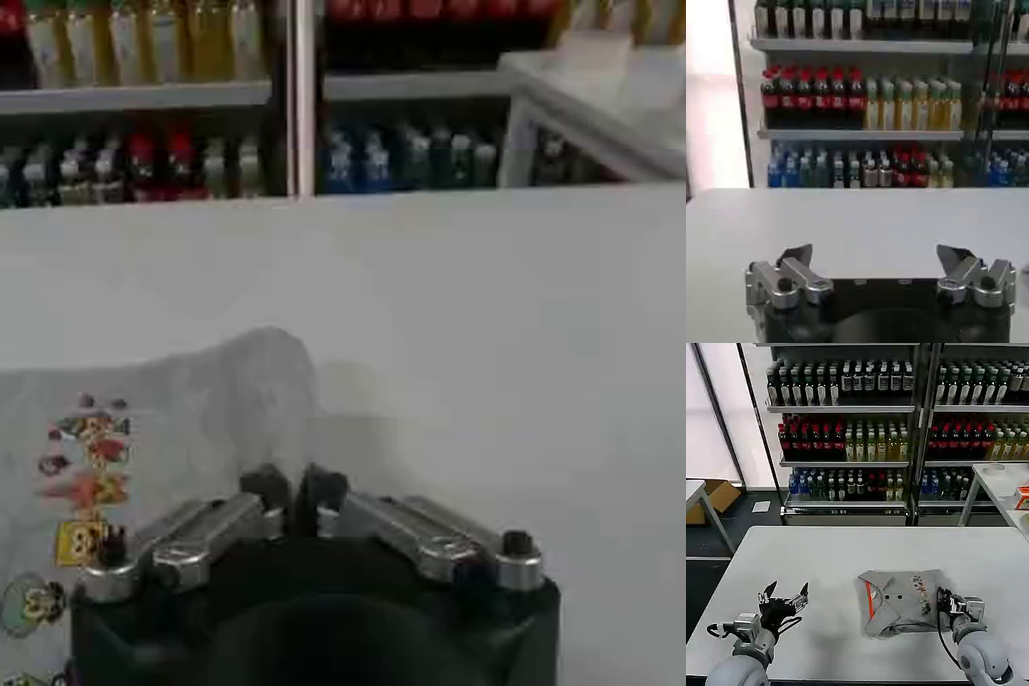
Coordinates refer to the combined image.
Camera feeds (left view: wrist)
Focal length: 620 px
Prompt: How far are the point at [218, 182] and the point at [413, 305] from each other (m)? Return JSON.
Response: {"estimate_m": 0.952}

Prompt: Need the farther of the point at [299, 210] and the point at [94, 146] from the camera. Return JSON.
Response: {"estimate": "point at [94, 146]"}

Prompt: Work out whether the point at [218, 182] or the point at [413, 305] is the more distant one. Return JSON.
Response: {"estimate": "point at [218, 182]"}

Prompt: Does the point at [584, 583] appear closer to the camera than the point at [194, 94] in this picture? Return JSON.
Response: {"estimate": true}

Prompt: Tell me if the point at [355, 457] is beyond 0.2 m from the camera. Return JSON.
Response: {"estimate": true}

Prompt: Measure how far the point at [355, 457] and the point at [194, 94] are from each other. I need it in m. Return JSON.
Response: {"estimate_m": 1.027}

